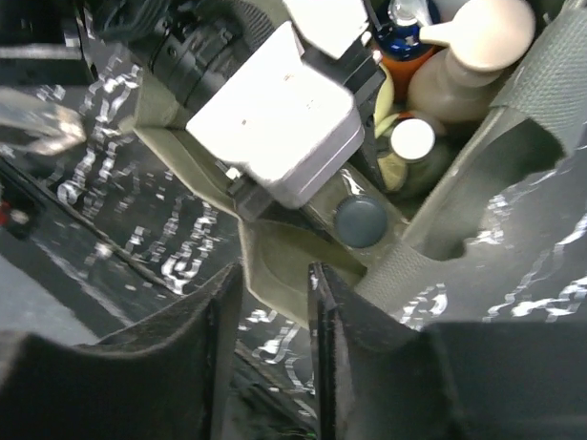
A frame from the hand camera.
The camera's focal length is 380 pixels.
<question>What's the camera's distance to the point at (138,239)?</question>
<answer>Estimated at 53.0 centimeters.</answer>
<question>Is the camera more than 20 centimeters away from the point at (355,34)? Reply YES or NO.</question>
<answer>NO</answer>
<question>I need to know which of the point at (222,147) and the point at (14,136) is farther from the camera.</question>
<answer>That would be the point at (14,136).</answer>
<question>Less than 30 centimeters from the camera: is that where the point at (531,235) is? Reply YES or NO.</question>
<answer>NO</answer>
<question>Tell me the distance from the camera to the point at (191,327).</question>
<answer>9.5 centimeters, roughly.</answer>
<question>I'd like the distance from the camera to the point at (69,50).</question>
<answer>17.5 centimeters or so.</answer>
<question>Give an estimate of the distance between the point at (191,327) and the point at (138,239).</question>
<answer>They're about 47.5 centimeters apart.</answer>
